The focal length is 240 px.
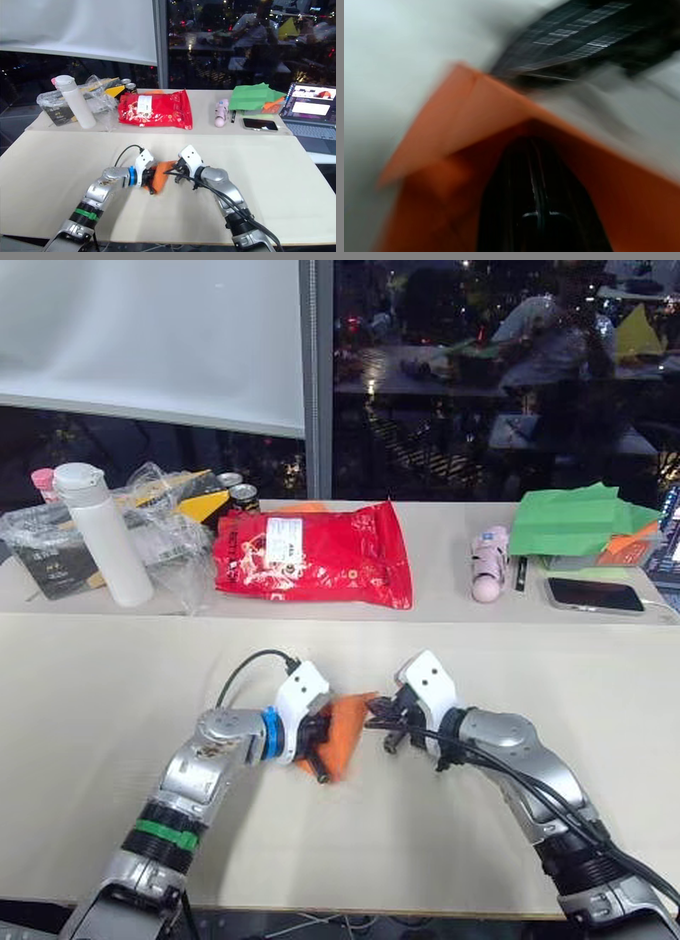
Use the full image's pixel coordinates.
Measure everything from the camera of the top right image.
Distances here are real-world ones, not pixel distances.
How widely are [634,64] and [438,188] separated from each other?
9.7 cm

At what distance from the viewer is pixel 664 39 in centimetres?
9.3

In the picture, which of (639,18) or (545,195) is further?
(639,18)

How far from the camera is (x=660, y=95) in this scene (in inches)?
5.27

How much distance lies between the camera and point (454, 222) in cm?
8.3

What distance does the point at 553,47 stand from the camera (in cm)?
8.7

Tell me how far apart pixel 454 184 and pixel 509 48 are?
0.181 ft

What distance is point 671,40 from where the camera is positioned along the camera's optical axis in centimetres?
9.4

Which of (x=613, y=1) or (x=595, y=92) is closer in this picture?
(x=613, y=1)

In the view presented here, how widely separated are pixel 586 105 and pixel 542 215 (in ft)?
0.251

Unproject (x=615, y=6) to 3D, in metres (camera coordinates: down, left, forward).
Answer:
(-0.043, -0.037, 0.087)

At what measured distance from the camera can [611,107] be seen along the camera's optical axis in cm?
12.5

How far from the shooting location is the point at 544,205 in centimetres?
6.1

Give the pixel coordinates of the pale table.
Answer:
(373, 56)

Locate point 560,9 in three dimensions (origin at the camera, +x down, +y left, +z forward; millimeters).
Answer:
(-42, -18, 88)

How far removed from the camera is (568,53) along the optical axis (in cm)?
8.6
